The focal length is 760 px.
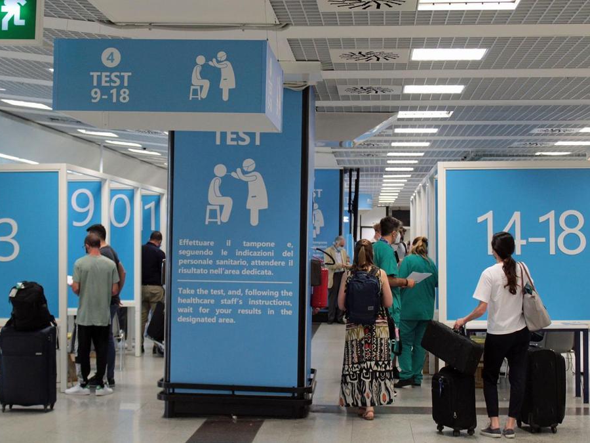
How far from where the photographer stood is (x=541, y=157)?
15.0 m

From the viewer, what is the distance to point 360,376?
6065mm

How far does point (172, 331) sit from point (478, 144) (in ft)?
27.3

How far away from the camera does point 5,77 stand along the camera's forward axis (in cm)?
792

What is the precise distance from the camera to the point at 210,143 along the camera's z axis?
6052 mm

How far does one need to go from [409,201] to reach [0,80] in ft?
82.4

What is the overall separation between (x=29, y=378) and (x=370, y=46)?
395 centimetres

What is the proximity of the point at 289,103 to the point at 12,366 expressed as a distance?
3.16 m

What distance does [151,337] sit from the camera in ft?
21.0

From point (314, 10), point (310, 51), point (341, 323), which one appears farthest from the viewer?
point (341, 323)

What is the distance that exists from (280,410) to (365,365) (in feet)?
2.52

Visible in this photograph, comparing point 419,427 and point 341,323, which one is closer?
point 419,427

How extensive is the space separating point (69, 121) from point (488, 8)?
7.29 metres

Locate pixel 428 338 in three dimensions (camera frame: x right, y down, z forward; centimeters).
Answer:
(103, 90, 590)

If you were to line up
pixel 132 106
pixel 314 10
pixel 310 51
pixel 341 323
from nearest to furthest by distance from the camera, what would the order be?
pixel 132 106
pixel 314 10
pixel 310 51
pixel 341 323

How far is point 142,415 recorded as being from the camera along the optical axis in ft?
20.5

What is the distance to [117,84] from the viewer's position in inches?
174

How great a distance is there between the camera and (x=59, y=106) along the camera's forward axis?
4463 mm

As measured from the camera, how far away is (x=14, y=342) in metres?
6.32

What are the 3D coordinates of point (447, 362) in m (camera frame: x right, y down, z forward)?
(1.13, 1.04, 5.64)

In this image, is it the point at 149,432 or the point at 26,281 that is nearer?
the point at 149,432

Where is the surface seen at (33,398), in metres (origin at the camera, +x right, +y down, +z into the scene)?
(-2.18, 1.47, 6.33)

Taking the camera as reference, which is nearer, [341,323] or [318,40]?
[318,40]
